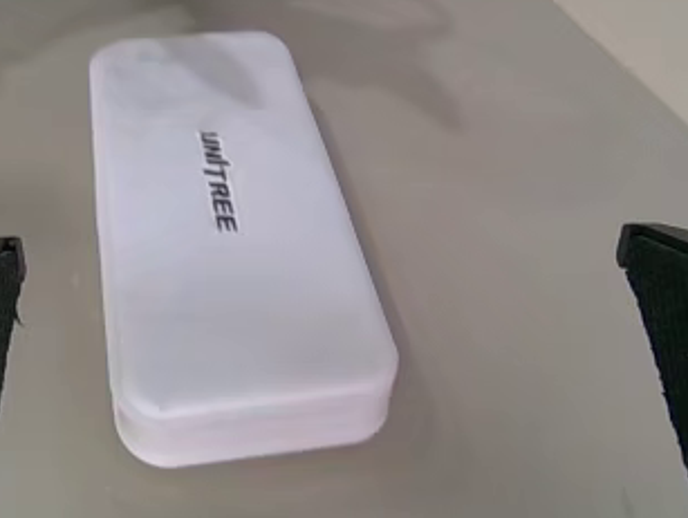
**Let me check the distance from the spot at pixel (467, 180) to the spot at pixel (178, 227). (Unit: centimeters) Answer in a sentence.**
My estimate is 12.9 cm.

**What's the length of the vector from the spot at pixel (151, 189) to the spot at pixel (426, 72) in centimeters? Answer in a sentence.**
That's roughly 16.6 cm.

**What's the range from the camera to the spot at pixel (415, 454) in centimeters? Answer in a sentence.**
The camera is 28.3 cm from the spot at pixel (415, 454).

